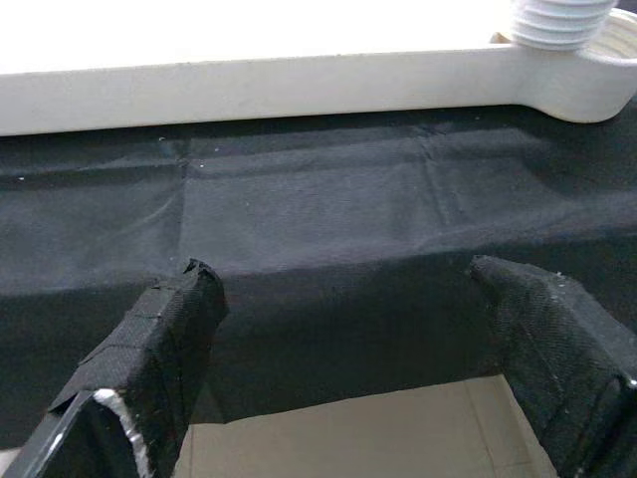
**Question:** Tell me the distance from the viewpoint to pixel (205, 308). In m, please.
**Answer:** 0.091 m

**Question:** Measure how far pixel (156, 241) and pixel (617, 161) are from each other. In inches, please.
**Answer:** 9.3 in

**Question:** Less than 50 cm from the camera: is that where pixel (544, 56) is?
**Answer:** Yep

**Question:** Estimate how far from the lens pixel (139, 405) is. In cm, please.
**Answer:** 6.4 cm

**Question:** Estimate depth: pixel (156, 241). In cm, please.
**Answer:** 18.3 cm

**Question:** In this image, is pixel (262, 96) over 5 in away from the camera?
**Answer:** Yep

